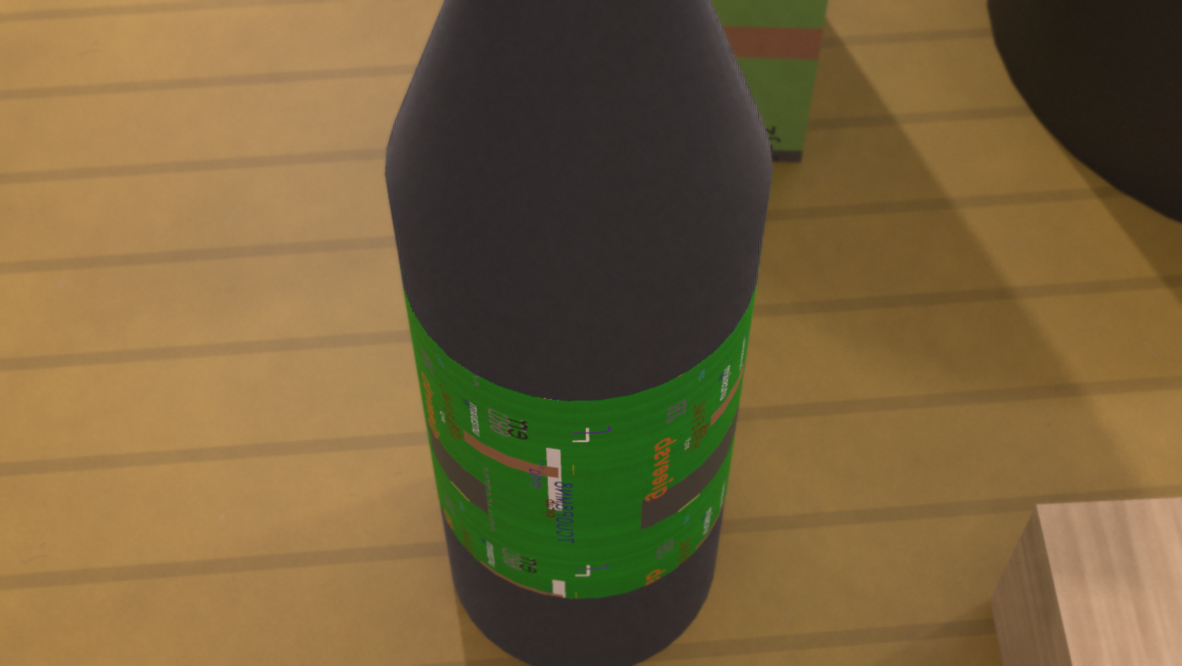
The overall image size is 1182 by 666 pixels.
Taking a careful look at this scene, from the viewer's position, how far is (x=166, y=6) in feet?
1.520

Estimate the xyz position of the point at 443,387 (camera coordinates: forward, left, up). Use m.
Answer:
(0.276, 0.025, -0.009)

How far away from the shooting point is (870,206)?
0.425 meters

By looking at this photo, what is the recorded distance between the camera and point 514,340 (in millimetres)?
248

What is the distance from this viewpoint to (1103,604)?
1.036ft

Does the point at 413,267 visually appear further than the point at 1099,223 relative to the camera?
No

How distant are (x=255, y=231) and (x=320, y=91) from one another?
4.8 centimetres

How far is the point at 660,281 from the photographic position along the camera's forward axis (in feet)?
0.785

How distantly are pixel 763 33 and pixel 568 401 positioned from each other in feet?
0.529

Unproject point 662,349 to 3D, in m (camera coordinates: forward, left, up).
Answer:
(0.253, -0.011, -0.003)

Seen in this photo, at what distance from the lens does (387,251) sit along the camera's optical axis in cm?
41.7

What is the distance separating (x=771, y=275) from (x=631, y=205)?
187 millimetres

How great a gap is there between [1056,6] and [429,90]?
230 millimetres

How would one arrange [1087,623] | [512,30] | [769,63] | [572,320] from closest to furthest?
[512,30] → [572,320] → [1087,623] → [769,63]

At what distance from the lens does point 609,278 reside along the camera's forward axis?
0.776ft

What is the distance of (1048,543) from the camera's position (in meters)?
0.323

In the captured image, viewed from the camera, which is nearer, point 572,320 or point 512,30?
point 512,30

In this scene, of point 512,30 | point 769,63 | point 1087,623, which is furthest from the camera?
point 769,63

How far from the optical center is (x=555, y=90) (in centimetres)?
21.8

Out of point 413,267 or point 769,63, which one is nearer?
point 413,267

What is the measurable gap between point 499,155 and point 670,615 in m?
0.148

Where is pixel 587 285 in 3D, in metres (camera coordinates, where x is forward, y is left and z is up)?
(0.237, 0.001, 0.007)

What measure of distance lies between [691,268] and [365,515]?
15.9 cm
